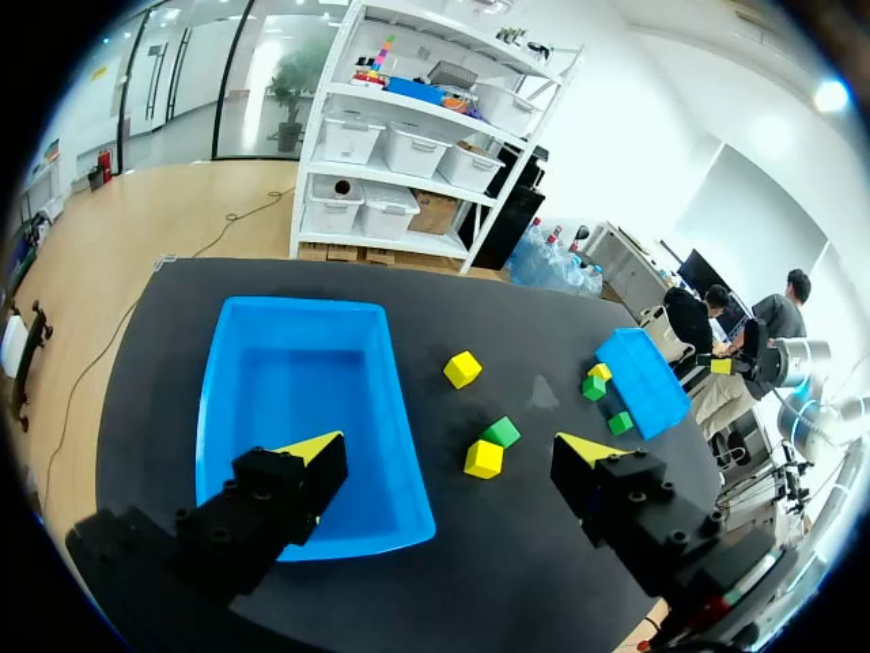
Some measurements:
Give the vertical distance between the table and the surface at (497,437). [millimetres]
29
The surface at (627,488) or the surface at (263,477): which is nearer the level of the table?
surface at (263,477)
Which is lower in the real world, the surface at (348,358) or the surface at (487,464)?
surface at (348,358)
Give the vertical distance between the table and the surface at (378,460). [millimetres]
0
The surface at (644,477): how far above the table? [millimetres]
227
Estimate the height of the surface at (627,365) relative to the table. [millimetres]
56
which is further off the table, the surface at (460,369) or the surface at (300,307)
surface at (300,307)
